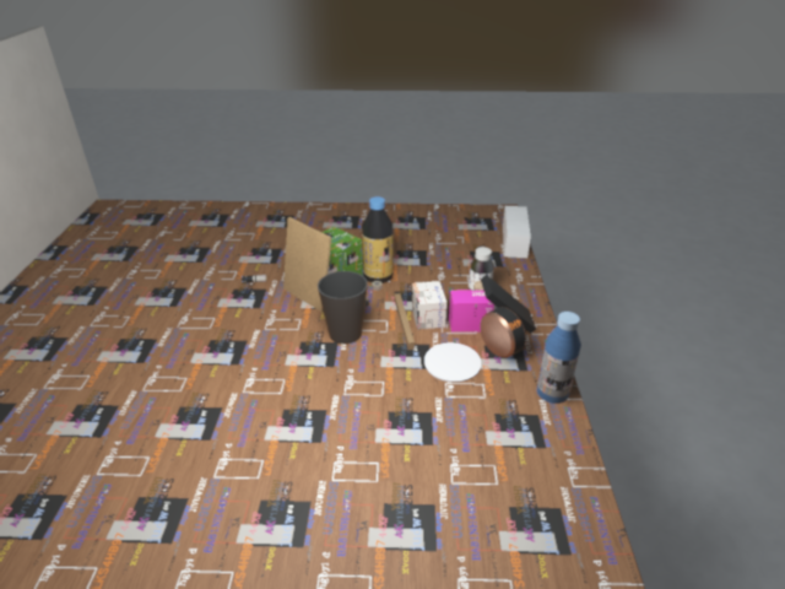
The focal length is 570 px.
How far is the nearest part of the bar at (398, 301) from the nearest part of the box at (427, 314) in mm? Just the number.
16

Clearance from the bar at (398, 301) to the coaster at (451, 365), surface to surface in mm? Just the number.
26

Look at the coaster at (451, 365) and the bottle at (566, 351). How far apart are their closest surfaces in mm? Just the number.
99

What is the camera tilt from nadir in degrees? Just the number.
55

